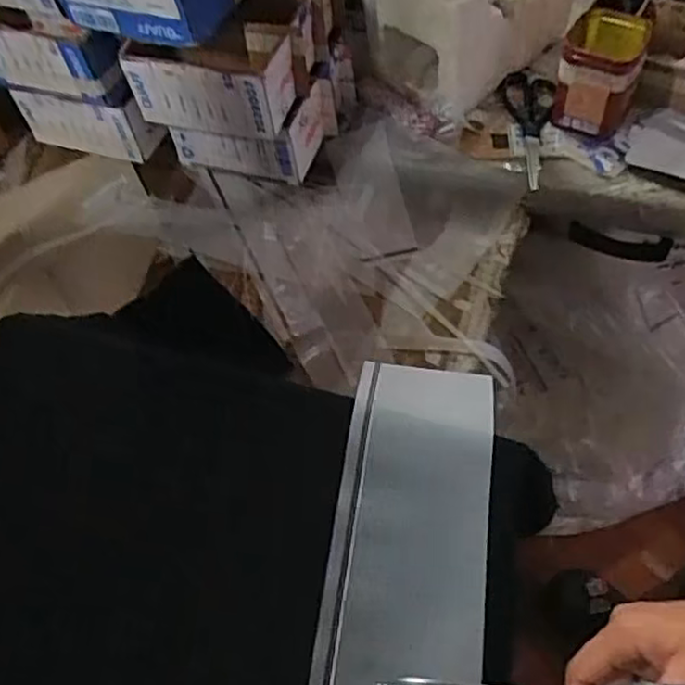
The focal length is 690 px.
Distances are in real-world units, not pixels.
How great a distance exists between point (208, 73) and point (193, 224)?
0.192m

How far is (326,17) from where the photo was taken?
2.588ft

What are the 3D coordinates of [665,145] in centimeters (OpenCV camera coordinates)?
(36.5, -22.1, 77.5)

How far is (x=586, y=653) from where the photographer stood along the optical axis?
397 mm

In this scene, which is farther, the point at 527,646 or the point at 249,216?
the point at 527,646

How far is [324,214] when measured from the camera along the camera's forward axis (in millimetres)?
827

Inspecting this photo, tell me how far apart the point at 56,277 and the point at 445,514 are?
0.555m

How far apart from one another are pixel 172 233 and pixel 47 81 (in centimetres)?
20.1

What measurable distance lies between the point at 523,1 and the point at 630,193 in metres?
0.254

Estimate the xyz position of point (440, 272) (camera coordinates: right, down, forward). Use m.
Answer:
(0.108, -0.074, 0.752)

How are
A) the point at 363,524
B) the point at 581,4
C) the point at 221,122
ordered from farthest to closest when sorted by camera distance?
the point at 581,4
the point at 221,122
the point at 363,524

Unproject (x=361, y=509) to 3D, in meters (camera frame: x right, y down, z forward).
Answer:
(0.014, 0.122, 0.496)

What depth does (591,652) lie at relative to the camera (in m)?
0.396

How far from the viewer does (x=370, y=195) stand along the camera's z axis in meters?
0.819

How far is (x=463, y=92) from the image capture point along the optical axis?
2.656 feet

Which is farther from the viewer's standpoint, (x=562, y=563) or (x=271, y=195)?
(x=562, y=563)

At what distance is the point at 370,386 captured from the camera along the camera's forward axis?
0.550 meters

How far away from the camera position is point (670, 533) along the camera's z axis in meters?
1.229

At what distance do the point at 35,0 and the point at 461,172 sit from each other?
18.89 inches

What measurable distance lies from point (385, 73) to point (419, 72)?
0.137 ft

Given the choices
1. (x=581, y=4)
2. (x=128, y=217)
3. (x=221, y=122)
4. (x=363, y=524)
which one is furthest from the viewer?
(x=581, y=4)

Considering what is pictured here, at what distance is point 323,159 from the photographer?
0.851m

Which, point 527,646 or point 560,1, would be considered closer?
point 560,1
